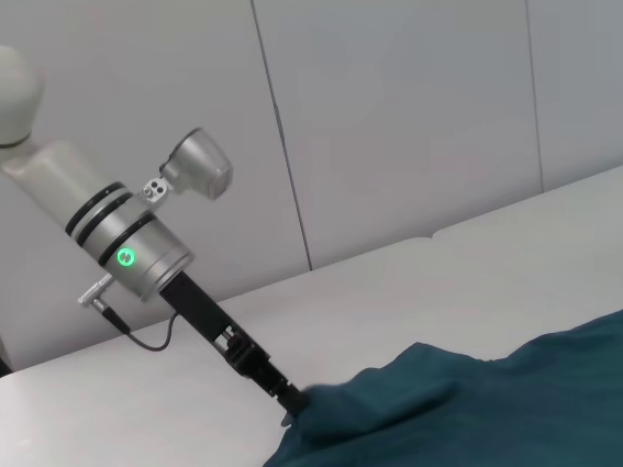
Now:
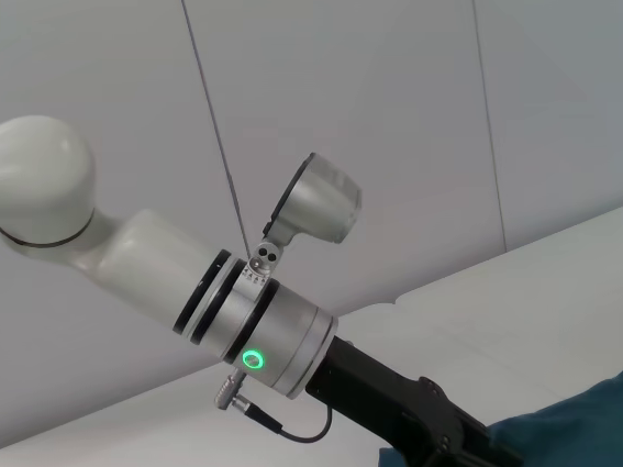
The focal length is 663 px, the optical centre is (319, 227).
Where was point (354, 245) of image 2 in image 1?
[394, 180]
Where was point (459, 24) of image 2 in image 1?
out of view
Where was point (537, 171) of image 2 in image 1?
[578, 114]
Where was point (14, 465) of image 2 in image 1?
[76, 369]
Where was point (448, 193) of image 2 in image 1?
[488, 133]
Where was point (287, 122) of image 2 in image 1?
[333, 55]
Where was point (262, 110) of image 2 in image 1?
[309, 43]
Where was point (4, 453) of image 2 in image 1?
[66, 359]
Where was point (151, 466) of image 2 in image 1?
[203, 370]
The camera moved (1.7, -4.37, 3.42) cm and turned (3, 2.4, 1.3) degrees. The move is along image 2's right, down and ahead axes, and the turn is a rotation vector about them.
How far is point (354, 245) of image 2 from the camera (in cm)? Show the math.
In image 1: (394, 180)
Lens distortion: small
Corrected for the turn = (394, 180) rotated by (-3, -2.4, -1.3) degrees = (365, 214)
Parallax in y = 214 − 245 = -31 px
Pixels from centre = 214 − 227 = -13 px
Depth = (focal length × move down − pixels from centre × move ahead) ÷ parallax = (663 × (-4.37) − (-13) × 3.42) ÷ (-31) = (-2897.31 − (-44.46)) ÷ (-31) = -2852.85 ÷ (-31) = 92.0 cm
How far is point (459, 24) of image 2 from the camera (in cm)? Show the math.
In image 1: out of view, so can't triangulate
Estimated depth ≈ 90.0 cm
